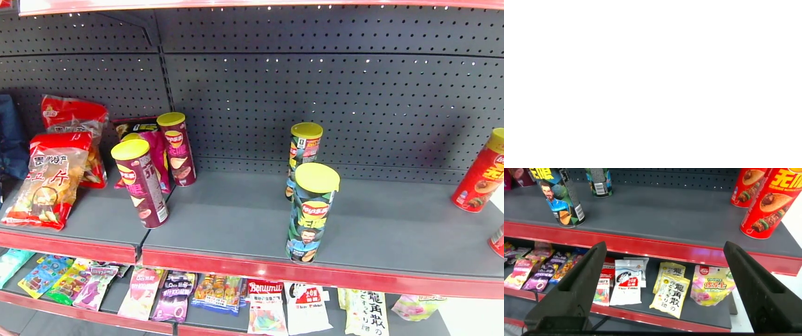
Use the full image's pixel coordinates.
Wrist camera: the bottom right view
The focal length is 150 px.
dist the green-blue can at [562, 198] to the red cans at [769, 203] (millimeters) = 414
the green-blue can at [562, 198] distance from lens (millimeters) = 318
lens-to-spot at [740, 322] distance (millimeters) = 1155
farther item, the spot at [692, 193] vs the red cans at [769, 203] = spot at [692, 193]
